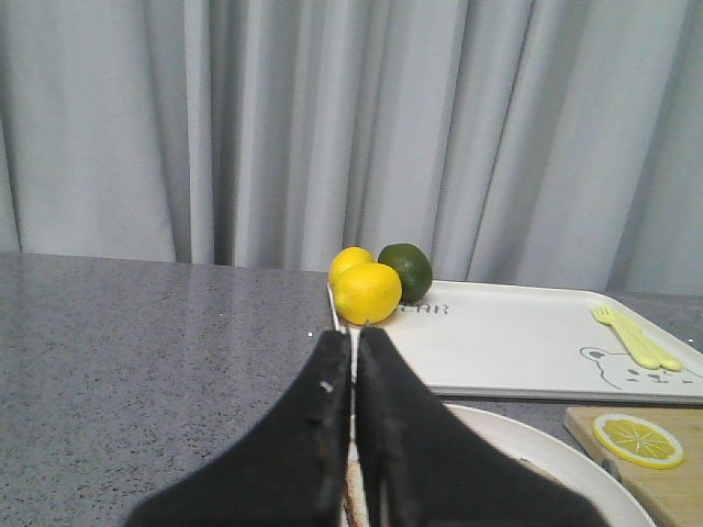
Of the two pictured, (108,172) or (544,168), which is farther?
(544,168)

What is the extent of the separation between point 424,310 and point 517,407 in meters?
0.20

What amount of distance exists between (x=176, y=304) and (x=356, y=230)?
0.29 m

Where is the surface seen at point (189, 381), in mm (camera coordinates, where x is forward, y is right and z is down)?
(444, -134, 117)

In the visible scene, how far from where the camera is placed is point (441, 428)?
0.254ft

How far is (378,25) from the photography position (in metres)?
0.70

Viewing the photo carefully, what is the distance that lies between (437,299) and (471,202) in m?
0.16

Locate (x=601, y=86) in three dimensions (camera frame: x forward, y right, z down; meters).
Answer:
(0.761, 0.349, -0.214)

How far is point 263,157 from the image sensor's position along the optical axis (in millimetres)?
737

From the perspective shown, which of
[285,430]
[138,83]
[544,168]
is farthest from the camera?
[544,168]

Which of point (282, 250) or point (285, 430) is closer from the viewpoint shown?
point (285, 430)

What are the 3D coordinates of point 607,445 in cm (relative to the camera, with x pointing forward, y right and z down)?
(37.6, 17.7, 14.3)

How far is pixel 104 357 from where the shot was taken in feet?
1.54

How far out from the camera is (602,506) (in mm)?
319

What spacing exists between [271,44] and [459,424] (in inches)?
27.11

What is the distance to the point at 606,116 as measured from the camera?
764 mm

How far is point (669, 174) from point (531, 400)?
52.7 cm

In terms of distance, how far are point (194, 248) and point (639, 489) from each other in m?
0.58

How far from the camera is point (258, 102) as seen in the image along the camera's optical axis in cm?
70.5

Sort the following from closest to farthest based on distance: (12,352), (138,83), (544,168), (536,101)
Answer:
(12,352) → (138,83) → (536,101) → (544,168)

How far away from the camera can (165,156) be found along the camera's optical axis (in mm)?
718

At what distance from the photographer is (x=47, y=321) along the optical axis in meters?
0.53
